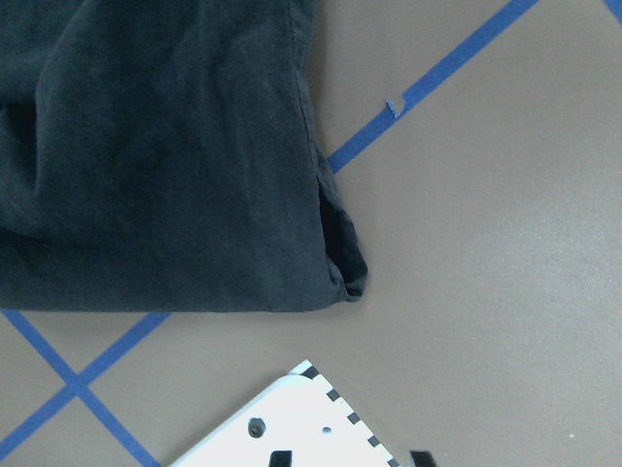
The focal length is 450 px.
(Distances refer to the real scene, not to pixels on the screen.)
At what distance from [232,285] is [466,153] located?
15.2 centimetres

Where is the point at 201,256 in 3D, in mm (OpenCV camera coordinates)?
(-62, 14, 250)

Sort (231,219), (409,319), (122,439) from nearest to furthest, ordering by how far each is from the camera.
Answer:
(231,219)
(409,319)
(122,439)

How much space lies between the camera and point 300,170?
0.764 feet

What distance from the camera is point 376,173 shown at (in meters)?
0.259

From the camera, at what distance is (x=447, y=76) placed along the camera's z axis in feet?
0.824

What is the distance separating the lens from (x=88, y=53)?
223mm

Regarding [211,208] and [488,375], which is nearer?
[211,208]

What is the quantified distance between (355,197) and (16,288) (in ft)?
0.629

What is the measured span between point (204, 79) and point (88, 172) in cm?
7.7

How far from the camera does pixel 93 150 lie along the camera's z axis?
232 millimetres

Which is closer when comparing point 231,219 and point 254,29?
point 254,29

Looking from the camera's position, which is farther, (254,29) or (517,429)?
(517,429)

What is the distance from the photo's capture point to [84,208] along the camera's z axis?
0.237 m

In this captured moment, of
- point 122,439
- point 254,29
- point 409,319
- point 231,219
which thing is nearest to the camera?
point 254,29

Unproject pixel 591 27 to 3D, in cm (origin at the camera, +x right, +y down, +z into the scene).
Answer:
(15.1, -11.1, 24.2)

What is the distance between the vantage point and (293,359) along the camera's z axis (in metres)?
0.275

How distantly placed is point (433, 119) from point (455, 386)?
0.159m

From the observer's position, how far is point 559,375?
26.6 centimetres

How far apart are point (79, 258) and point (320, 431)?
174 mm

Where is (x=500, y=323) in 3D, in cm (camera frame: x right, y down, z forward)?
(11.0, 5.4, 26.4)

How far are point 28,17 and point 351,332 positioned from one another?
0.259 metres

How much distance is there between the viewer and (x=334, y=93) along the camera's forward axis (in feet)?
0.841
